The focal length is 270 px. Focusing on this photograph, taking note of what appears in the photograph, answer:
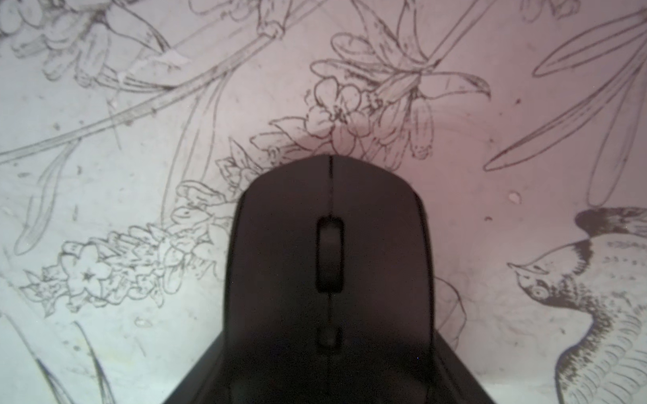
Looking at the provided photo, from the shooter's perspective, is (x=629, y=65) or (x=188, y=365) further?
(x=188, y=365)

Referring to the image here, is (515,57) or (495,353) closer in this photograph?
(515,57)

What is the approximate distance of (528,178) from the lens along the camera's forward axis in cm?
8.5

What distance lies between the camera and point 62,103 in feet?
0.28

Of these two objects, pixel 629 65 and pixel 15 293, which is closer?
pixel 629 65

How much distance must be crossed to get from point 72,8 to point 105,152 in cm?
4.0

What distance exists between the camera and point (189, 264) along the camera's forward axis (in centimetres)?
9.6

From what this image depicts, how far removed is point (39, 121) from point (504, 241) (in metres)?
0.16

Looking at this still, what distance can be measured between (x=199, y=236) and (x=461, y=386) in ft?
0.28

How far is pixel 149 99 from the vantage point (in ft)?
0.27

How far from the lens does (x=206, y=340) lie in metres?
0.10

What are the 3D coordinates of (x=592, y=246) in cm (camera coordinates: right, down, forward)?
(9.1, 1.4, 9.0)

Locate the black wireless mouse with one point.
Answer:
(328, 259)

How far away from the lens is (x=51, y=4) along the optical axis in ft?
0.25

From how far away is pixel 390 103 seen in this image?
0.266 ft

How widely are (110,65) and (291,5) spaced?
0.06 meters

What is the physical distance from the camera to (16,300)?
10.1 cm

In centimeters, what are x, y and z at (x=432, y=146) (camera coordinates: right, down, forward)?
(3.5, -1.7, 8.4)
